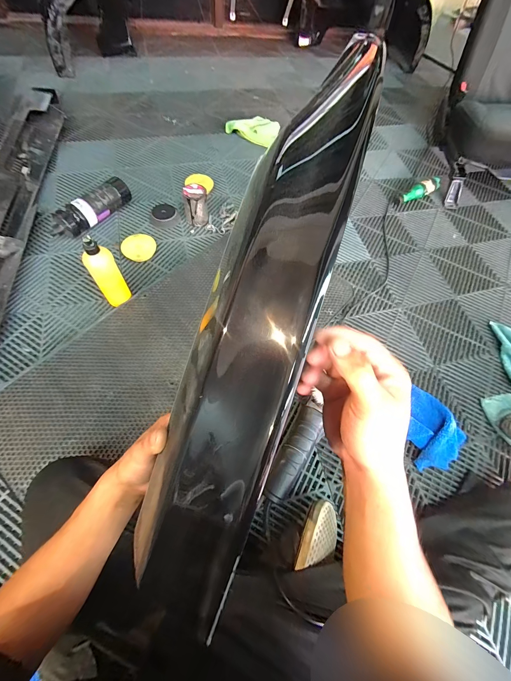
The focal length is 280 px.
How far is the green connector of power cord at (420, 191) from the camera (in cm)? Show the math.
Endpoints: (400, 200), (440, 180)
True span ~ 17.5 cm
Span in the image = sqrt((440 - 400)**2 + (200 - 180)**2) = 45 px
Distance = focal length * true span / span in the image = 280 * 17.5 / 45 = 108.9 cm
